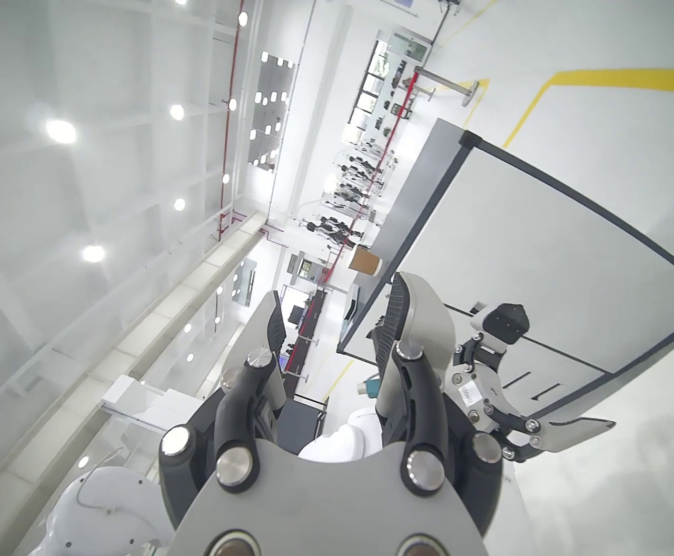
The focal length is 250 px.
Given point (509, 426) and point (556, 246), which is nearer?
point (509, 426)

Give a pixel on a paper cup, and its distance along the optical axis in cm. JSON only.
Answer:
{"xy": [366, 260], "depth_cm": 72.6}

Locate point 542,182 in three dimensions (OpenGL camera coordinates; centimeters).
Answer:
(40.4, 19.6, -45.6)

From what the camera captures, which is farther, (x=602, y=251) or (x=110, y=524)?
(x=602, y=251)

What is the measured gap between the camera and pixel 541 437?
0.192 meters

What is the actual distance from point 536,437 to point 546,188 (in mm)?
475

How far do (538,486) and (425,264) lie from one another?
44.5cm

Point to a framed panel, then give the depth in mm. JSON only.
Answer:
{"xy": [526, 237], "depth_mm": 514}

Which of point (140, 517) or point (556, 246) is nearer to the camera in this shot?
point (140, 517)

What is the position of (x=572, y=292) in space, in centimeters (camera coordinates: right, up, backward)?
(55.9, -1.5, -56.0)

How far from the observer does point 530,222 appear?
496 millimetres

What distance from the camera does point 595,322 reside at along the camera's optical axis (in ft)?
1.929

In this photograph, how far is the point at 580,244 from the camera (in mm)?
500

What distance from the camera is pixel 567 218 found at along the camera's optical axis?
1.573ft

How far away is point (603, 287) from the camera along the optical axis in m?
0.538

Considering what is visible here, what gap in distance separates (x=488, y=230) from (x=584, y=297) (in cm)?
29.5

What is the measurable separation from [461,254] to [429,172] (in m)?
0.204

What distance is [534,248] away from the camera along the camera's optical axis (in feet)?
1.714

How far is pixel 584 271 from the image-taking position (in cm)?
52.8
